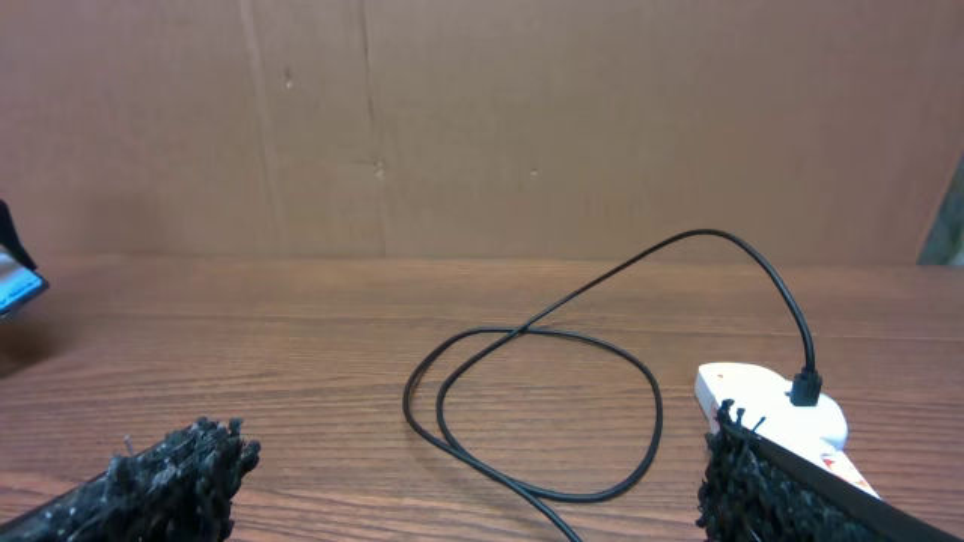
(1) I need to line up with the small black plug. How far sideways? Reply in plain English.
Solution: Around 7.6 in right.
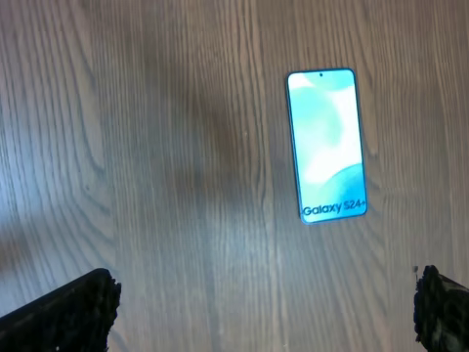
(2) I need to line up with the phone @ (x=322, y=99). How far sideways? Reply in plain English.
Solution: Around 2.1 in right.
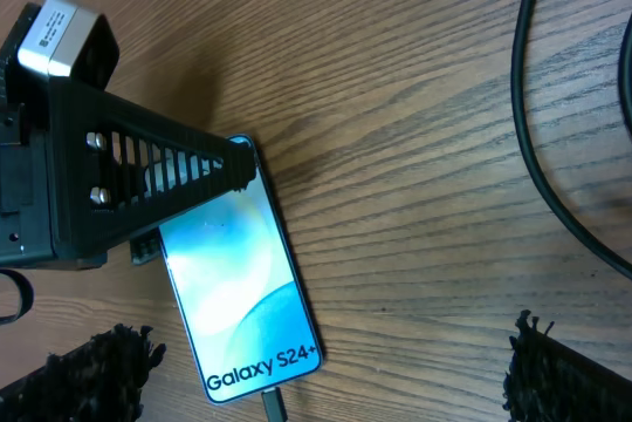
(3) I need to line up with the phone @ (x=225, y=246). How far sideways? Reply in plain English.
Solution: Around 2.6 in left.
